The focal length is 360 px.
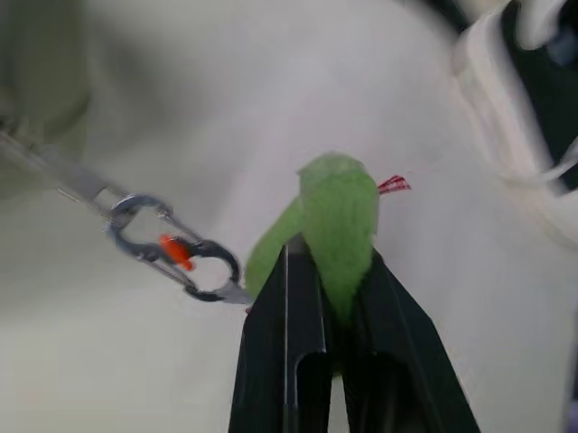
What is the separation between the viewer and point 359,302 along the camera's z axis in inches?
2.55

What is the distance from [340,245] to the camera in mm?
71

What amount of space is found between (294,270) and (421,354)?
27 mm

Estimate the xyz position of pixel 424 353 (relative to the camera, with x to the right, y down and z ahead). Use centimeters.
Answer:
(2.4, 2.4, 6.1)

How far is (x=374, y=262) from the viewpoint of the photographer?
0.071 metres

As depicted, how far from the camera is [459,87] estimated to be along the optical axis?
0.371 metres

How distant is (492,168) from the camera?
37.7cm

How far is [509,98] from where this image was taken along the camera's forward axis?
1.118 ft

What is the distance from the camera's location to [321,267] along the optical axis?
0.070 metres

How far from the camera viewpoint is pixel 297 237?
0.258 ft

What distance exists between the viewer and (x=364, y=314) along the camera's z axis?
0.206 feet

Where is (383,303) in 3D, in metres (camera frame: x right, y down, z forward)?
(0.018, 0.016, 0.064)

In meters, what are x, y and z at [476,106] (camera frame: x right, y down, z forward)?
(0.196, -0.112, 0.363)
